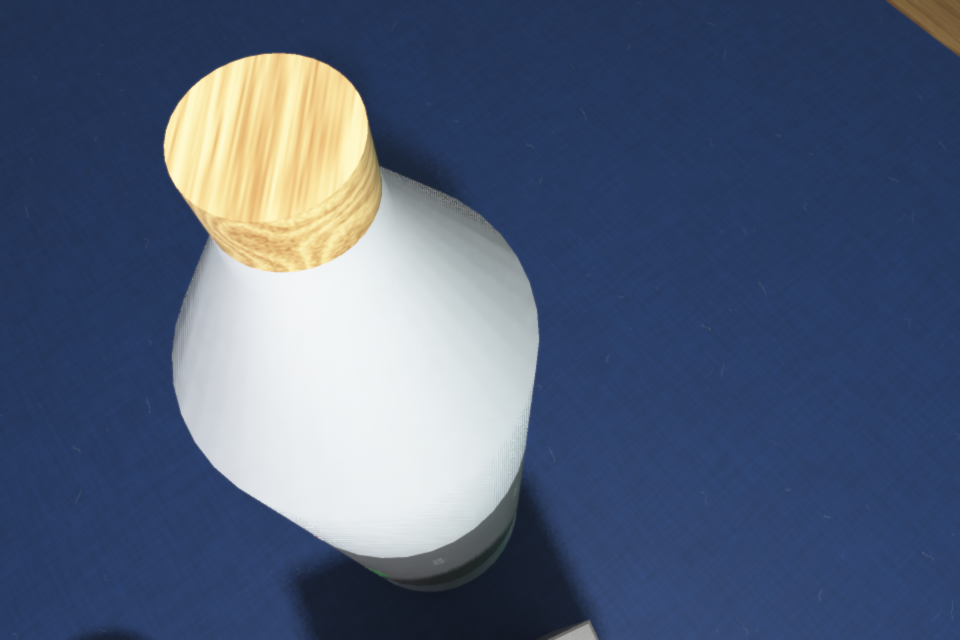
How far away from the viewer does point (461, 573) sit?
1.099ft

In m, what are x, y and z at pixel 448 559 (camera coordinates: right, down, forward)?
(-0.011, 0.085, 0.276)

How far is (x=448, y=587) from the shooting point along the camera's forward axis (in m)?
0.38

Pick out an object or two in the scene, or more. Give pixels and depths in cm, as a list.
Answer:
- bottle (348, 329): 13.8 cm

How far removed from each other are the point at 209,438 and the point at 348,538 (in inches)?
2.00

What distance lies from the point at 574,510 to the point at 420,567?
0.466 ft

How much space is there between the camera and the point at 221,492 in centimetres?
40.5

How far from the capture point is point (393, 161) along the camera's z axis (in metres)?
0.48

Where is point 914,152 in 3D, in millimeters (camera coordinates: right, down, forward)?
(266, -103, 478)

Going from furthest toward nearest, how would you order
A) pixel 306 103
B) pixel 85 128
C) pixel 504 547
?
pixel 85 128, pixel 504 547, pixel 306 103

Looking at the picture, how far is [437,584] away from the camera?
1.139 feet

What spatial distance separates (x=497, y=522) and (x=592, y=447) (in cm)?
14.1

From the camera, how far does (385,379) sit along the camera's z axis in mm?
147

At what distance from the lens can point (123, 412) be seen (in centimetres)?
42.3

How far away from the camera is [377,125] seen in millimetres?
494

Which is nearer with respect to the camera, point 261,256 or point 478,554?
point 261,256

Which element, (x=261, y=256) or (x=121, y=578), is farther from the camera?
(x=121, y=578)

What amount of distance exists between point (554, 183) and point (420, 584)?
0.820 ft
